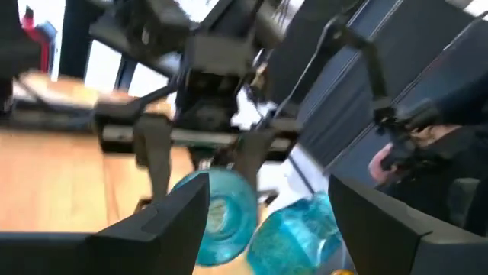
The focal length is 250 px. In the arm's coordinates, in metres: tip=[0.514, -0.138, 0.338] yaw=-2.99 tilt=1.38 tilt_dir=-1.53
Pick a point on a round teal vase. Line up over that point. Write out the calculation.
Round teal vase: at (222, 212)
Going straight down, the gripper lands at: (203, 262)
Gap right in the picture: about 0.002 m
Gap up in the picture: about 0.025 m
Picture right, in the arm's axes = (cos(yaw), sin(yaw)) = (cos(-2.99), sin(-2.99)) = (-0.989, -0.151)
Picture up, in the arm's axes = (-sin(yaw), cos(yaw)) = (0.151, -0.989)
Move = gap right * picture right + gap up * picture up = 0.002 * (-0.989, -0.151) + 0.025 * (0.151, -0.989) = (0.002, -0.025) m
Goal = tip + move = (0.514, -0.138) + (0.002, -0.025) = (0.516, -0.163) m
Length of the move = sqrt(0.002^2 + (-0.025)^2) = 0.025 m
Lined up already (within 0.02 m)? 0.025 >= 0.02, so no
